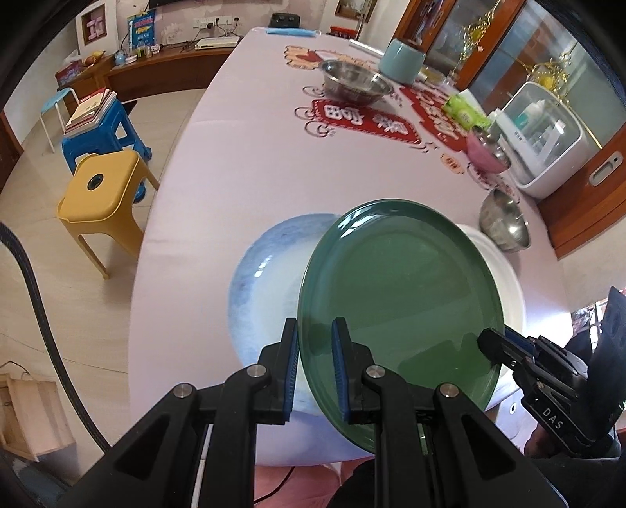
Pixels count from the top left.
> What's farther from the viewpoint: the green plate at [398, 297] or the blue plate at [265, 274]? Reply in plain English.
Between the green plate at [398, 297] and the blue plate at [265, 274], the more distant from the lens is the blue plate.
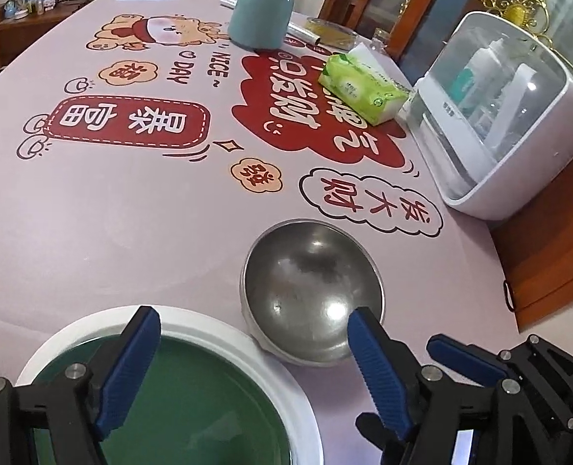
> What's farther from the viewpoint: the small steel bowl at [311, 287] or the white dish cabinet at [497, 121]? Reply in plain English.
Between the small steel bowl at [311, 287] and the white dish cabinet at [497, 121], the more distant from the lens is the white dish cabinet.
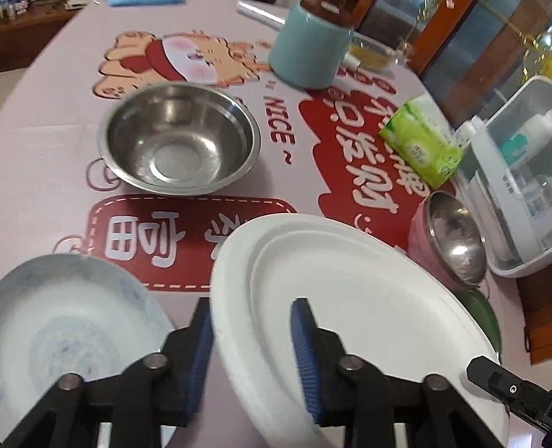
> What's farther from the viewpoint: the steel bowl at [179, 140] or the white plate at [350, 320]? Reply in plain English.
Between the steel bowl at [179, 140] and the white plate at [350, 320], the more distant from the lens is the steel bowl.
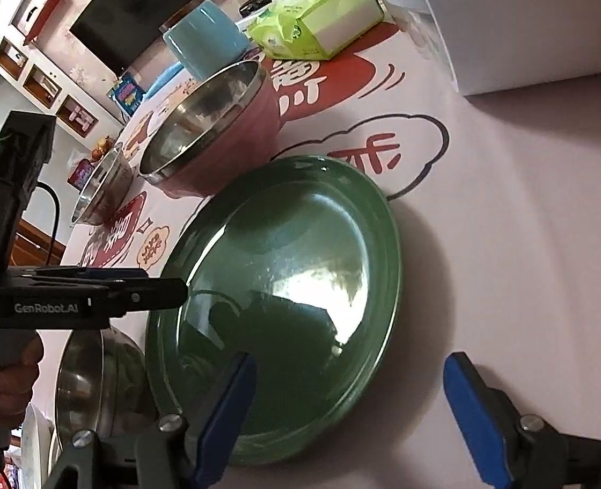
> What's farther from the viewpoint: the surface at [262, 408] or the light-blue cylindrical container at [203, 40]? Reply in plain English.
Between the surface at [262, 408] and the light-blue cylindrical container at [203, 40], the more distant from the lens is the light-blue cylindrical container at [203, 40].
